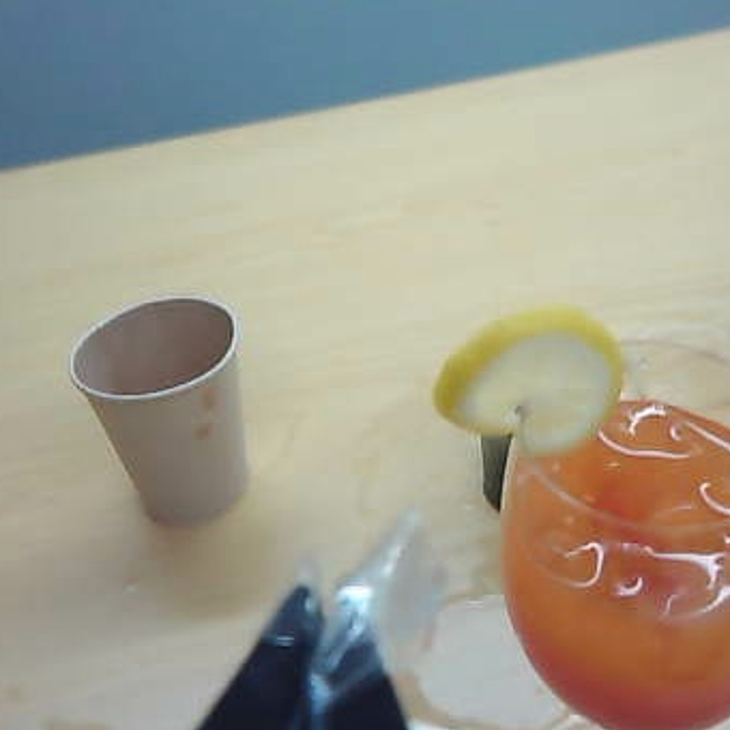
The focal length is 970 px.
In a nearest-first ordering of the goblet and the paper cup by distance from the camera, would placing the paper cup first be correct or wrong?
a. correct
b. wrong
b.
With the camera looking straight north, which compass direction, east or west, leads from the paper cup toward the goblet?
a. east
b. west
a.
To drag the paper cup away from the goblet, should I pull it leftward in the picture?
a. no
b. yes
b.
